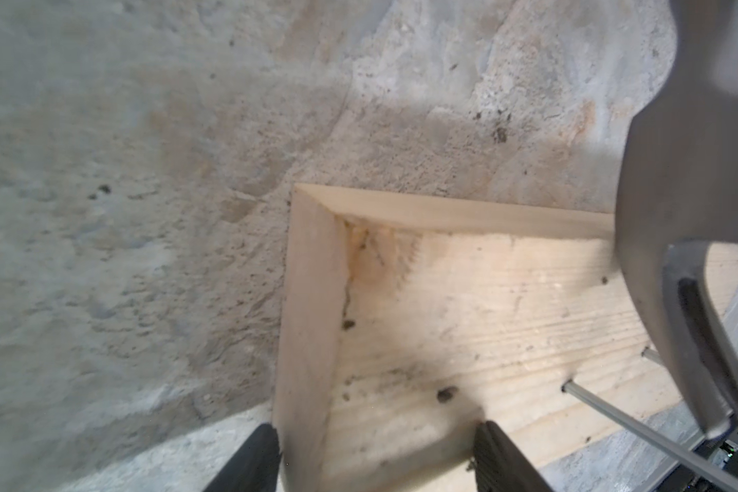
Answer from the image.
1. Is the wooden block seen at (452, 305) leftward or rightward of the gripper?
right
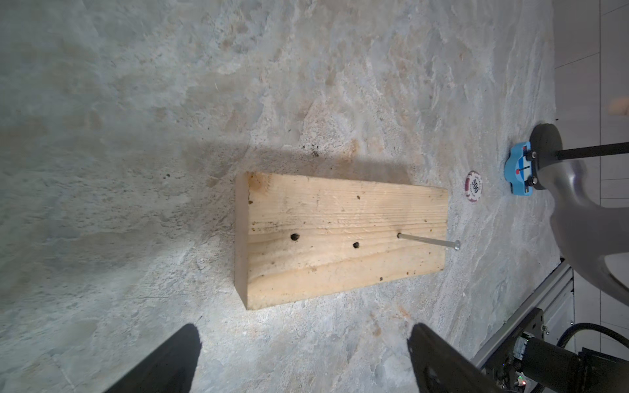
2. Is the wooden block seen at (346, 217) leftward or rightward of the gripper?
right
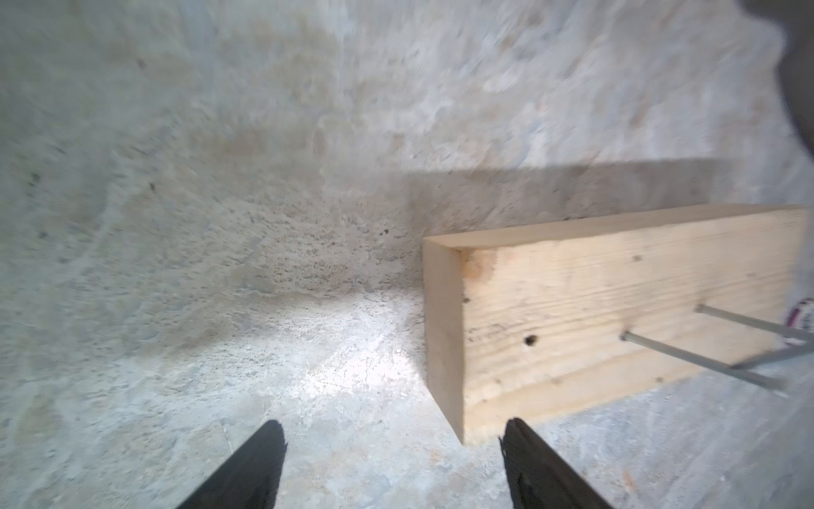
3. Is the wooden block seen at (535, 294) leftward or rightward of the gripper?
right
